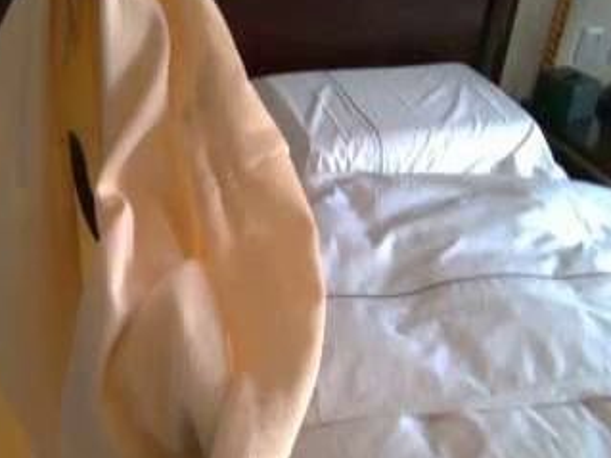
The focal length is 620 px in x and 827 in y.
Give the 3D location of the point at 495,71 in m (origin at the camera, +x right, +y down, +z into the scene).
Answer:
(0.562, -0.354, 2.073)

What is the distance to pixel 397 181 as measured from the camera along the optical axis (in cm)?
134.5

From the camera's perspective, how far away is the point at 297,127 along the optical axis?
57.75 inches

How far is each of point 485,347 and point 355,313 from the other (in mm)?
209

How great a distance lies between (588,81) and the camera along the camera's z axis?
6.665 feet

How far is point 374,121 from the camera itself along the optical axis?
1548mm

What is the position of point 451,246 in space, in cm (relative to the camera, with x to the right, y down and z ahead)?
(25.4, 2.6, 119.2)

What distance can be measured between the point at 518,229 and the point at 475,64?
86.2 centimetres

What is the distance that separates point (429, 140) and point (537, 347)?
22.67 inches

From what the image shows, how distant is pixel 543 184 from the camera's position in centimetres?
144.2

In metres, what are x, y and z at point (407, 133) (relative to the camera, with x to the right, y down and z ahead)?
(0.227, -0.165, 1.543)

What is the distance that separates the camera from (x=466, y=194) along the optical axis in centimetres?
134.8

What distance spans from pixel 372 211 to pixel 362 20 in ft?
2.451

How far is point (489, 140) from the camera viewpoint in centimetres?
163.8

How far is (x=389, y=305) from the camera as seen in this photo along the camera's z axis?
1057 millimetres

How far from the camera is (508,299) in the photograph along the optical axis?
1.124 metres
